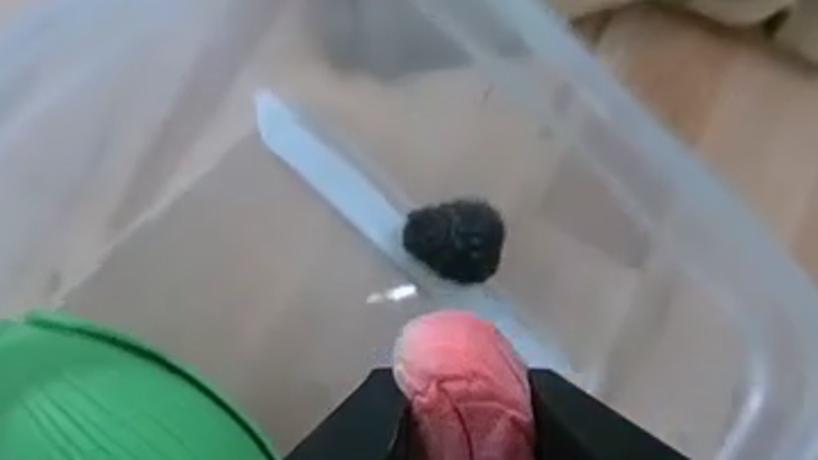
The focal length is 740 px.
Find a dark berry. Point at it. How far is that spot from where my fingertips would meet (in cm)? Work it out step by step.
Where the fingertips would meet: pixel (476, 409), depth ≈ 11.0 cm
Dark berry: pixel (456, 228), depth ≈ 19.6 cm
Forward = object depth - fingertip depth = 19.6 - 11.0 = 8.6 cm
Right of the fingertips ≈ 0.3 cm
Down from the fingertips ≈ -3.3 cm
Straight-line distance = √(forward² + right² + down²) = √(8.6² + 0.3² + (-3.3)²) = 9.2 cm
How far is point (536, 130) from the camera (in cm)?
22.9
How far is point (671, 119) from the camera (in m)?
0.241
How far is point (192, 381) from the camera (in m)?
0.160
